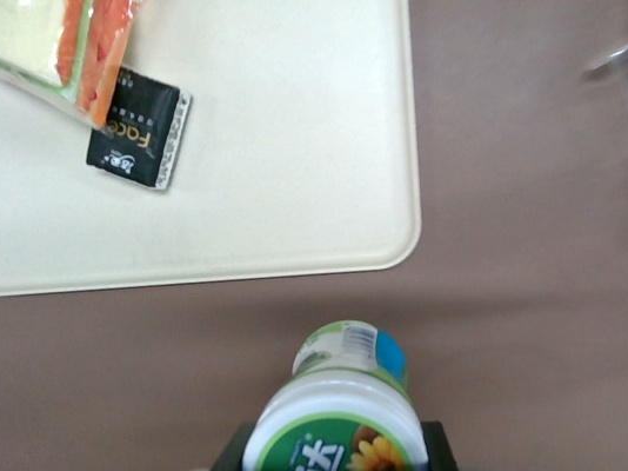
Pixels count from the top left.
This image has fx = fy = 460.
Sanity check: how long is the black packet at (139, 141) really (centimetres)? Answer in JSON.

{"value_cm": 7.0}

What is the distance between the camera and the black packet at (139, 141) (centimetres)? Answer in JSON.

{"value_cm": 31.8}

